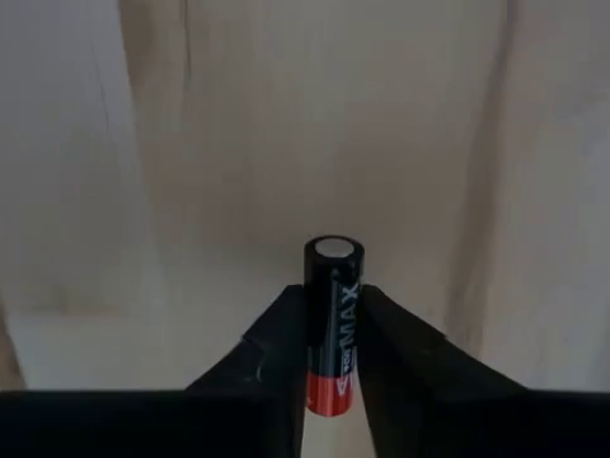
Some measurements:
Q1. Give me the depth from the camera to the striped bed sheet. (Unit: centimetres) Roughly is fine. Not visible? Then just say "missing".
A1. missing

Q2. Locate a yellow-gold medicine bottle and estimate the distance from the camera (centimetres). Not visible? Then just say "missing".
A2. missing

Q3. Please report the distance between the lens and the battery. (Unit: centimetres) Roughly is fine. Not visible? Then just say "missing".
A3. 9

